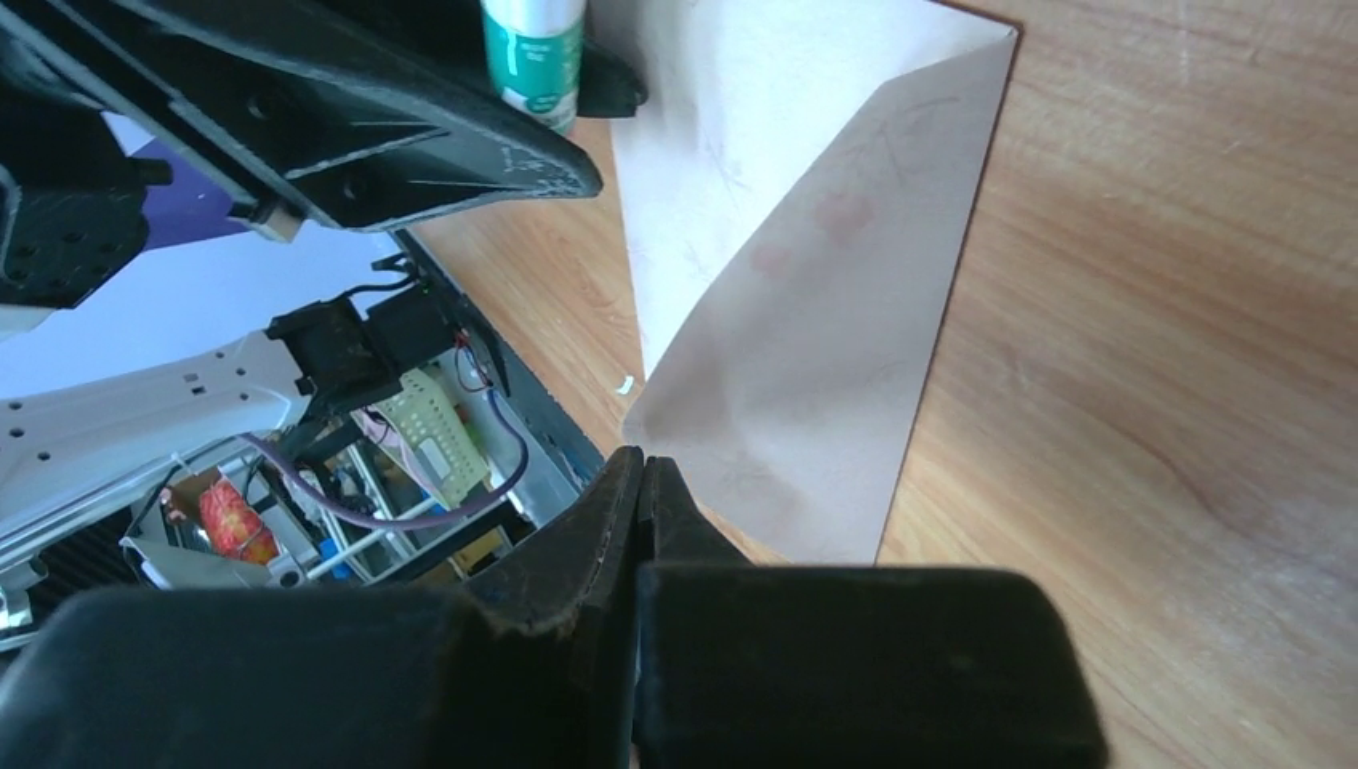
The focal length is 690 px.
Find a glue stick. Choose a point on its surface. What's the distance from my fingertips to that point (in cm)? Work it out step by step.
Where the fingertips would meet: at (644, 464), depth ≈ 14.9 cm
Glue stick: at (535, 55), depth ≈ 13.4 cm
Forward = object depth − fingertip depth = 13.4 − 14.9 = -1.5 cm
Right of the fingertips ≈ -2.1 cm
Down from the fingertips ≈ -8.2 cm
Distance = √(forward² + right² + down²) = √((-1.5)² + (-2.1)² + (-8.2)²) = 8.6 cm
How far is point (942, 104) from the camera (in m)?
0.10
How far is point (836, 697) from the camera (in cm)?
3.0
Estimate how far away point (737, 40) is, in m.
0.13
